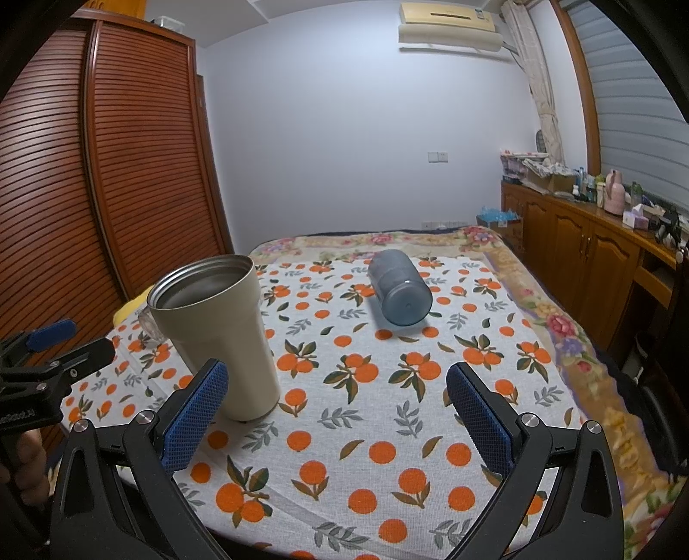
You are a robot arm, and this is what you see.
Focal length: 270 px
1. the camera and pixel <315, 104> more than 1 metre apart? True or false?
true
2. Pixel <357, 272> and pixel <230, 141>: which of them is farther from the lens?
pixel <230, 141>
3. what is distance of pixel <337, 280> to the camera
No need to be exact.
~0.5 metres
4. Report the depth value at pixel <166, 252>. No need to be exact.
~1.0 metres
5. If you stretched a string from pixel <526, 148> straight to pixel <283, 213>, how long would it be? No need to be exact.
~2.3 metres
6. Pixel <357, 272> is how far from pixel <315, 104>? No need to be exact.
~2.0 metres
